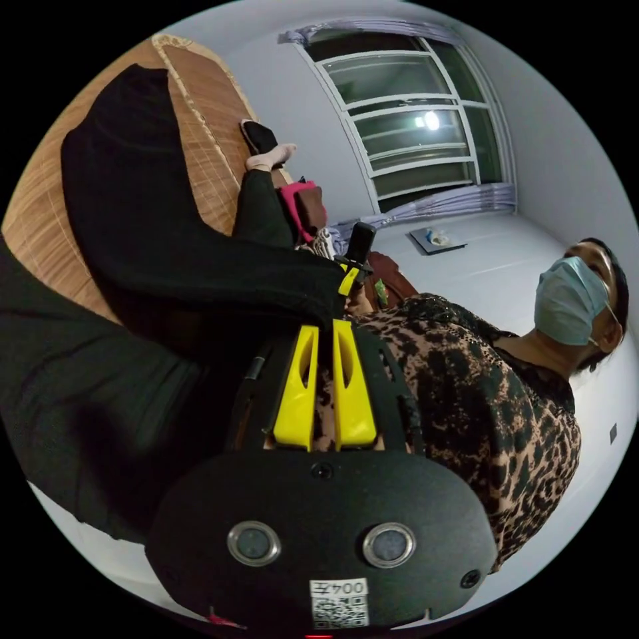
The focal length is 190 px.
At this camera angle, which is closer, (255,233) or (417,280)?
(255,233)

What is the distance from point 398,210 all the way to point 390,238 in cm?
40.6

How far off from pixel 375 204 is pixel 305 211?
1.892 metres

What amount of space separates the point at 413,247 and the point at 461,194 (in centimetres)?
118.2

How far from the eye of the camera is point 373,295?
4.427 feet

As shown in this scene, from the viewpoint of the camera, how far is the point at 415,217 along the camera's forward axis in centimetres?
204.7

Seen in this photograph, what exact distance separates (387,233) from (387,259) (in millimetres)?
745

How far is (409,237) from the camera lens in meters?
2.134

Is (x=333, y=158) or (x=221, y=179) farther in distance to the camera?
(x=333, y=158)

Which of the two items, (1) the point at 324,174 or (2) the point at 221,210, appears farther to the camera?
(1) the point at 324,174

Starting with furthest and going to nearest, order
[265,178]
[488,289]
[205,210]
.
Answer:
1. [488,289]
2. [265,178]
3. [205,210]

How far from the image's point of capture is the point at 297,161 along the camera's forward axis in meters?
1.728

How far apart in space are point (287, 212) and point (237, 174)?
0.305m

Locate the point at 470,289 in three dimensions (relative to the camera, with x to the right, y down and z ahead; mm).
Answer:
(1341, -323, 1347)

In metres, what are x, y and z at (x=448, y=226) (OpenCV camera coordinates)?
(1.724, -1.335, 1.992)

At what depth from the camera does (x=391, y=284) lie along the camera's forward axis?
1544 millimetres

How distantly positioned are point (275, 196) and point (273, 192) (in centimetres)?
3.4

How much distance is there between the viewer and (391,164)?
1791mm

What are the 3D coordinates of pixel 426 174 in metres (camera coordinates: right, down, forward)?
(1.446, -2.063, 1.816)

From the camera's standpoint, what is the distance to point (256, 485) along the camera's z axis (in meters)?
0.041

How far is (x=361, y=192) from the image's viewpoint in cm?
203.7

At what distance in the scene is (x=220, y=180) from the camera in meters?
0.504

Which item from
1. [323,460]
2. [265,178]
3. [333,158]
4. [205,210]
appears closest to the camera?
[323,460]
